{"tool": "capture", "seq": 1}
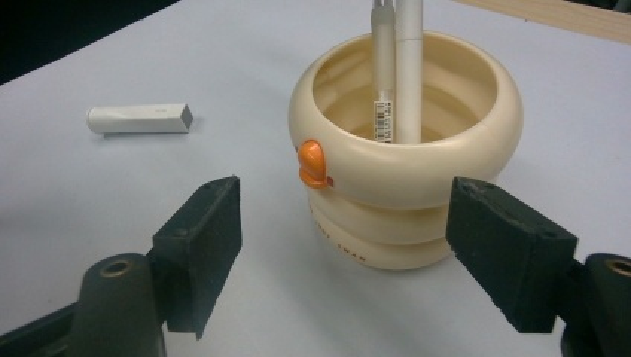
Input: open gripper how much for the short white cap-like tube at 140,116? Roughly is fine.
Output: Approximately 23 mm.
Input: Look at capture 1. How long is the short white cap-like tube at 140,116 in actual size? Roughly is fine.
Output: Approximately 91 mm.
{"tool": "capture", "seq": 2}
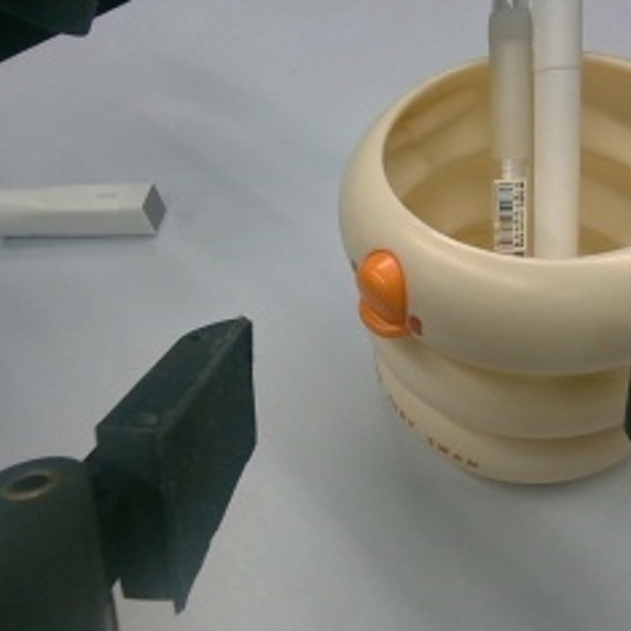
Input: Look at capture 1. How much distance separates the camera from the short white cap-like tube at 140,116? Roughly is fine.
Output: Approximately 277 mm.
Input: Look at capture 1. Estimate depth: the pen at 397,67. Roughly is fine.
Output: Approximately 157 mm.
